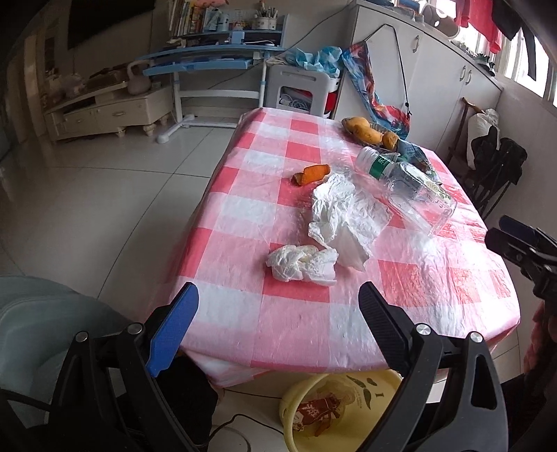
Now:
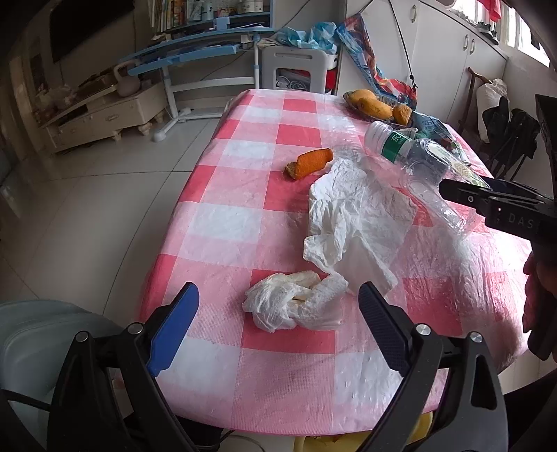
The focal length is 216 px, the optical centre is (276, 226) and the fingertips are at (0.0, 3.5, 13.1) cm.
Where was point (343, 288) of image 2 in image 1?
[335, 256]
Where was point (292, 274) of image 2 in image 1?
[299, 246]
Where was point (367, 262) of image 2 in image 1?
[352, 242]
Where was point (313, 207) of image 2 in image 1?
[315, 203]
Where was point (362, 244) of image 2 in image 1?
[349, 230]
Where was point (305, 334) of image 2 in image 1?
[308, 286]
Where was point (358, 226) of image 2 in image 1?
[346, 219]
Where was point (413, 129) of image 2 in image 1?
[396, 153]
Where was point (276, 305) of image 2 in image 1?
[291, 260]
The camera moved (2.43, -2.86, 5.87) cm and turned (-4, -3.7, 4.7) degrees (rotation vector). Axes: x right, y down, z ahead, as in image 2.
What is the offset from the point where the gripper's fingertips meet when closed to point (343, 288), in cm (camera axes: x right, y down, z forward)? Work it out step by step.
Match in image 1: (335, 256)
Lens distortion: small
Without the rotation = (335, 256) rotated by (4, 3.7, -4.7) degrees = (352, 236)
Disparity in y = 236 − 288 = -52 px
Pixels from centre = 236 − 226 = 10 px
Depth = (focal length × move down − pixels from centre × move ahead) / disparity = (216 × (-2.86) − 10 × 5.87) / (-52) = (-617.76 − 58.7) / (-52) = -676.46 / (-52) = 13.0 cm
Right of the camera ≈ 4.3 cm
Down from the camera ≈ 4.0 cm
Offset = (right, down, depth) − fingertips = (4.3, 4.0, 13.0) − (0.0, 3.5, 13.1) = (4.3, 0.5, -0.1) cm
Between the fingers? maybe
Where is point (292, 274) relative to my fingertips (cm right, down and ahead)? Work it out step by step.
Match in image 1: (299, 246)
Lens distortion: small
Without the rotation = (299, 246) rotated by (4, 3.7, -4.7) degrees = (314, 228)
Disparity in y = 228 − 274 = -46 px
Pixels from centre = 228 − 226 = 2 px
Depth = (focal length × move down − pixels from centre × move ahead) / disparity = (216 × (-2.86) − 2 × 5.87) / (-46) = (-617.76 − 11.74) / (-46) = -629.5 / (-46) = 13.7 cm
Right of the camera ≈ 1.0 cm
Down from the camera ≈ 3.2 cm
Offset = (right, down, depth) − fingertips = (1.0, 3.2, 13.7) − (0.0, 3.5, 13.1) = (1.0, -0.3, 0.6) cm
Between the fingers? maybe
